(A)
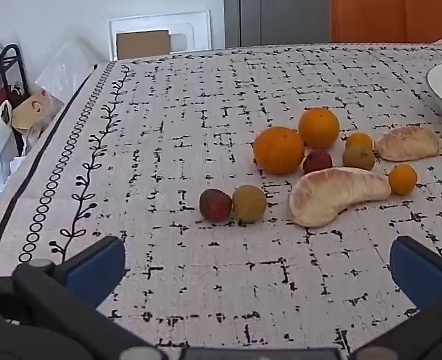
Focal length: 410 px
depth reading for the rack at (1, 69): 157 cm
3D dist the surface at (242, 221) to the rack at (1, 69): 170 cm
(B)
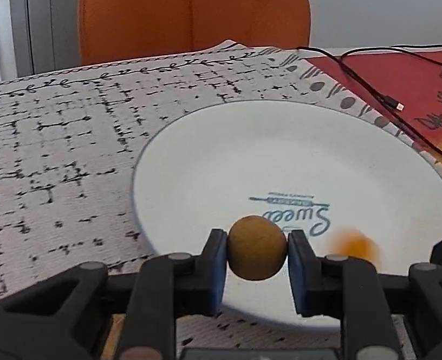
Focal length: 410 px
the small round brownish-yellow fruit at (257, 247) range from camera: 14 cm
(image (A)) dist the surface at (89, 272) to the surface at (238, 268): 16 cm
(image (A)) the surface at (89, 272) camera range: 11 cm
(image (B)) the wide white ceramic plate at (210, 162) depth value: 29 cm
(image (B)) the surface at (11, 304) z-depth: 8 cm
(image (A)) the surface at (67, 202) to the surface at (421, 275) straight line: 29 cm
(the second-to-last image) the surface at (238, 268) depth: 26 cm
